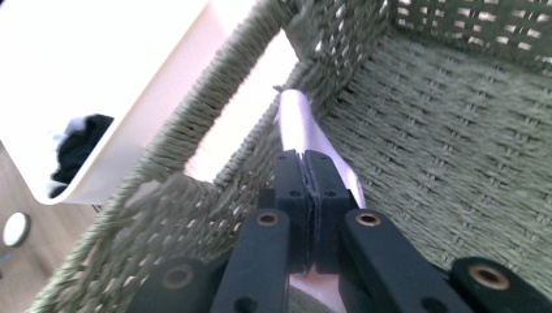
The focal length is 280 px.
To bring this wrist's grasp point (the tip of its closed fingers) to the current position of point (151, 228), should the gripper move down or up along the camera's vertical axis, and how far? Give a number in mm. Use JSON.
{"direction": "down", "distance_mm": 27}

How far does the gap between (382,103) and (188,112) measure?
5.45 inches

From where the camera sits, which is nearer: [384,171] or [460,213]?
[460,213]

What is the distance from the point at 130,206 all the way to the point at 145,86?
102mm

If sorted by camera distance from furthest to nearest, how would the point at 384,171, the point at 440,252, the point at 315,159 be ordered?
1. the point at 384,171
2. the point at 440,252
3. the point at 315,159

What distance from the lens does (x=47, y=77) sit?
12.34 inches

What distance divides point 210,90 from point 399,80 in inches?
5.56

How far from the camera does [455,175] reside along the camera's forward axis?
0.542 feet

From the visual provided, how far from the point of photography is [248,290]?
0.049 meters

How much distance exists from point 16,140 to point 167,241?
199 mm

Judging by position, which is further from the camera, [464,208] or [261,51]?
[464,208]

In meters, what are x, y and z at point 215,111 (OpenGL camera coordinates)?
(-0.025, 0.018, -0.117)

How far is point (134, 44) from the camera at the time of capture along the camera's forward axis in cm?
29.6

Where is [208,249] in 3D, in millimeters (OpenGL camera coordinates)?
(-42, -59, -177)

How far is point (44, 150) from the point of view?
0.226 metres

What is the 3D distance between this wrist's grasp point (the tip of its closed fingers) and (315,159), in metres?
0.014

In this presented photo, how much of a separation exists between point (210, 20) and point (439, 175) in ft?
0.597

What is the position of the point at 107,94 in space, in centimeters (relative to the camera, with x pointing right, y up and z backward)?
(-17.6, 6.4, -29.4)

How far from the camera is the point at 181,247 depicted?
0.152 metres

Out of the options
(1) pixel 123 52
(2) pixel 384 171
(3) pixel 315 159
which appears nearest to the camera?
(3) pixel 315 159

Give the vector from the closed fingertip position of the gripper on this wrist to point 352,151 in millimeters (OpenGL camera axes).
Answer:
(43, 9, -80)

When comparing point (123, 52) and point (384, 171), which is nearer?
point (384, 171)

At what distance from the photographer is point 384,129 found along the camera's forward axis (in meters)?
0.189

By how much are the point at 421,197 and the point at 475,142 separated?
0.045 metres

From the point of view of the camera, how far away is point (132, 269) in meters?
0.131

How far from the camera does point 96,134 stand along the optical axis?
19.4cm

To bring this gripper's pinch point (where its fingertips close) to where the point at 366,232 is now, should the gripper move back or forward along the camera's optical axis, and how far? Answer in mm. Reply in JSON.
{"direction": "back", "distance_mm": 46}
